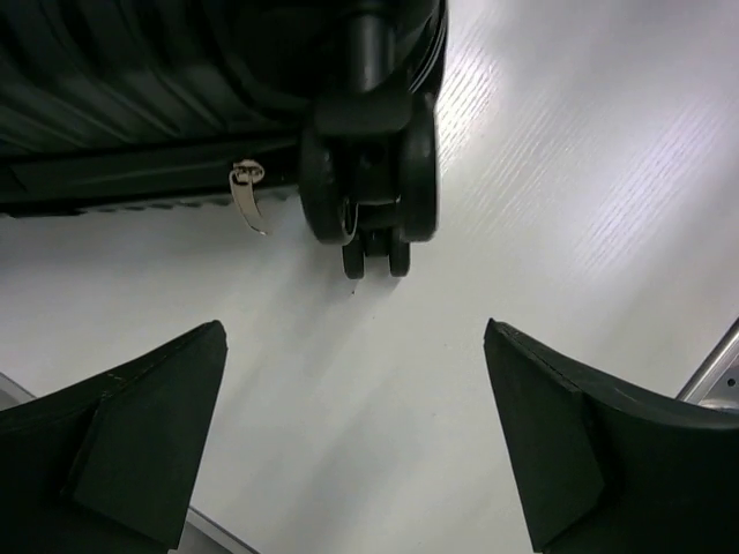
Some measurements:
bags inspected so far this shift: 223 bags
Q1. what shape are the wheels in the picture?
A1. they're round discs, seen mostly edge-on from this angle.

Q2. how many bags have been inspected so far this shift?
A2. 223 bags have been inspected so far this shift.

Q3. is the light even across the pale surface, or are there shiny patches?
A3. it's uneven, with shiny glare patches toward the upper right.

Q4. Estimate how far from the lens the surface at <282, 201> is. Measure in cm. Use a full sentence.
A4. The surface at <282, 201> lies at roughly 33.9 cm from the camera.

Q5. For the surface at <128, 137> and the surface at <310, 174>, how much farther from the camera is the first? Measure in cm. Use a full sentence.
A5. Taking the surface at <310, 174> as the reference, the surface at <128, 137> is farther away by 4.0 cm.

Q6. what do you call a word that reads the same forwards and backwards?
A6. it's called a palindrome.

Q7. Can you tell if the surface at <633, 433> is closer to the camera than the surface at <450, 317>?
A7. yes

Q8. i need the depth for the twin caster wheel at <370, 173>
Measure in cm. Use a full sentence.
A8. Relative to the camera, the twin caster wheel at <370, 173> sits at a depth of 15.1 cm.

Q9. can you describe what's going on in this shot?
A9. a dark suitcase with a ribbed shell and wheels sits on a pale, shiny surface, with a metal zipper pull hanging off its edge. two dark gripper fingers poke in from the bottom corners, and nothing is held between them.

